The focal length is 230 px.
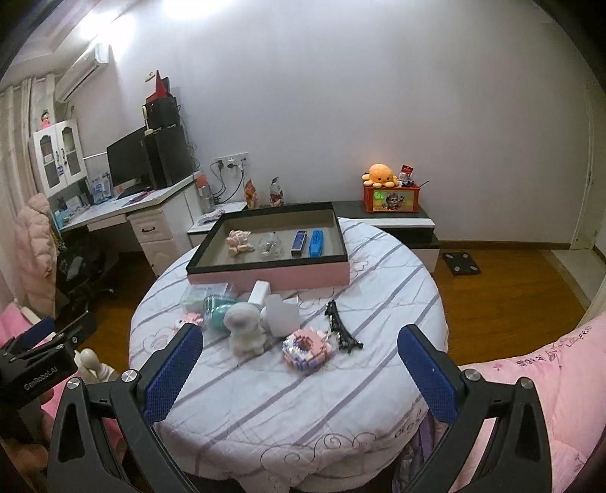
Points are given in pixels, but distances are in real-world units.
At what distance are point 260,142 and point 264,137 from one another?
0.123ft

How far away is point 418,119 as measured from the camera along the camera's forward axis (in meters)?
1.136

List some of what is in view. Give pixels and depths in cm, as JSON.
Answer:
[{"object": "table", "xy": [303, 398], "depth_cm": 23.2}]

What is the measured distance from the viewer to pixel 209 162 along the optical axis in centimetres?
146.4

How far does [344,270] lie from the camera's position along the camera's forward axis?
0.369 m

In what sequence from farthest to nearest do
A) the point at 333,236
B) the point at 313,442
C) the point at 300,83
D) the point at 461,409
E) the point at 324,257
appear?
the point at 300,83 → the point at 333,236 → the point at 324,257 → the point at 313,442 → the point at 461,409

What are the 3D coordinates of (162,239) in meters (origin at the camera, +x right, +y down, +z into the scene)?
(-0.804, -0.122, 1.216)

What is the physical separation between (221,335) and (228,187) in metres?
1.431

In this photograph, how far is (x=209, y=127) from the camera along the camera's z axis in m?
1.317

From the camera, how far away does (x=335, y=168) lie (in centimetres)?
141.1

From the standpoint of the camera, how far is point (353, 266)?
1.386ft

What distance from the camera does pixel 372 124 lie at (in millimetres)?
1217

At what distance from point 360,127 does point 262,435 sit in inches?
59.20

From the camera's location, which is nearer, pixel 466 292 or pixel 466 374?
pixel 466 374

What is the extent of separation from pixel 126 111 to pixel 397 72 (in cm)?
203.3

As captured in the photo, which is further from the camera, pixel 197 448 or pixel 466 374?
pixel 197 448

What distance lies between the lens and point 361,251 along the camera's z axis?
45.9cm

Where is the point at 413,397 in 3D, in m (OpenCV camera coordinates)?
(0.132, 0.157, 0.209)
